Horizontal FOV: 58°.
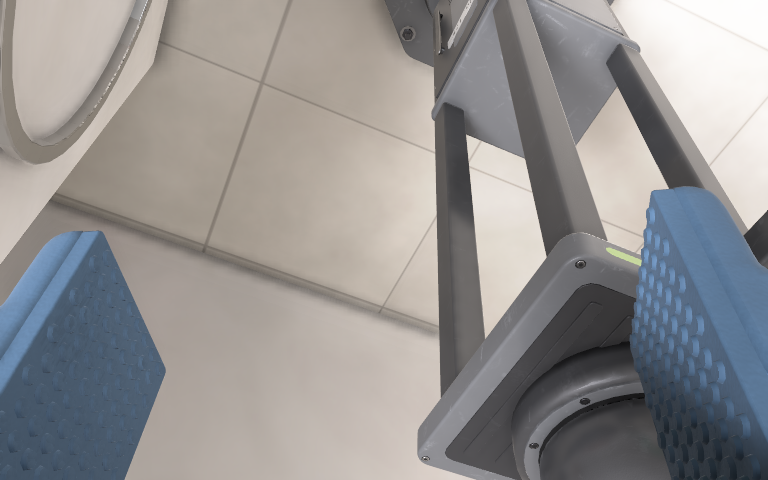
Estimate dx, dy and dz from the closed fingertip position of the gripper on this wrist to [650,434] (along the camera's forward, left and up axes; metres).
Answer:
(0.205, -0.130, -0.084)

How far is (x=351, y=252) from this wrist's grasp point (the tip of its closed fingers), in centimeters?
137.8

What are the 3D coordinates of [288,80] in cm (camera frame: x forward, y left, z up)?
(126.9, 17.4, 29.1)

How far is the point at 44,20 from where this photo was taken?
66.0cm

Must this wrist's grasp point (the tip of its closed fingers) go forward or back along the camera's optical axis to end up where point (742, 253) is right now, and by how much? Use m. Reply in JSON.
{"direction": "back", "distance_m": 0.032}

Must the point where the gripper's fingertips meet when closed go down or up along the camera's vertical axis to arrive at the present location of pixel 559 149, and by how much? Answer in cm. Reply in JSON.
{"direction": "up", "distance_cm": 6.8}

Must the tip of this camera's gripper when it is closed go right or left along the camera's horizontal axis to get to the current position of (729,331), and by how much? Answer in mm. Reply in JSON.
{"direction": "right", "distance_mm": 45}

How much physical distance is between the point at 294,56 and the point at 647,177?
28.13 inches

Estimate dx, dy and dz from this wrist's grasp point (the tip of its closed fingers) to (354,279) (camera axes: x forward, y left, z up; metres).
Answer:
(1.423, 0.065, -0.079)

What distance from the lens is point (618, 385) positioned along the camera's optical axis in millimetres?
352

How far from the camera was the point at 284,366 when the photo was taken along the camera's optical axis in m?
1.38

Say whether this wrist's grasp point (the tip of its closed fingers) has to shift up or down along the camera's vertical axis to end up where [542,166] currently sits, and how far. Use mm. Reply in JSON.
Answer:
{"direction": "up", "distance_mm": 56}

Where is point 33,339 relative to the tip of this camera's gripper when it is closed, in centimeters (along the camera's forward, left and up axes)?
(-2.8, 5.1, -0.5)

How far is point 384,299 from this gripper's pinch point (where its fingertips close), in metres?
1.46

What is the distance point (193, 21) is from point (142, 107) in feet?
0.69

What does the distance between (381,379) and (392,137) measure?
50.8 cm

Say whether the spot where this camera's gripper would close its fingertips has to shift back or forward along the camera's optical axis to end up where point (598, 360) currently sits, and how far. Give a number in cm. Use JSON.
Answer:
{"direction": "forward", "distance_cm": 23.2}

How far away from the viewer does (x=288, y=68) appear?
1255mm

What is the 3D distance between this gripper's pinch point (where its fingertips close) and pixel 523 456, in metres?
0.30

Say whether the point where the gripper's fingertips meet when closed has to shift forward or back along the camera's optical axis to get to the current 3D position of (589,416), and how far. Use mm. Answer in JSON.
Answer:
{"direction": "forward", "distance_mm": 227}
